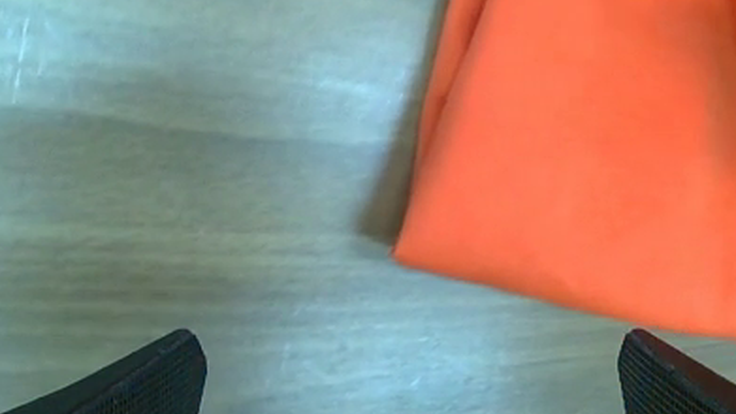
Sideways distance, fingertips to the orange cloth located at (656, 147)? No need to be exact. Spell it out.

right seventy-three millimetres

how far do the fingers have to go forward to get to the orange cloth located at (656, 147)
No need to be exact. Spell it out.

eighty-eight millimetres

